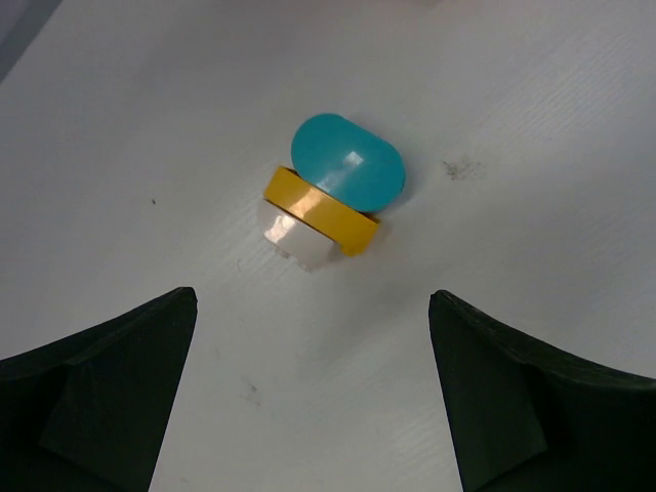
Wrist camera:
Horizontally, the gripper falls on this side of the teal brick located at column 349, row 162 in the photo: left
Measured along the camera's axes, the move that sends the teal brick located at column 349, row 162 to where the yellow brick located at column 323, row 213 is comes to 13mm to the left, 26mm down and 6mm forward.
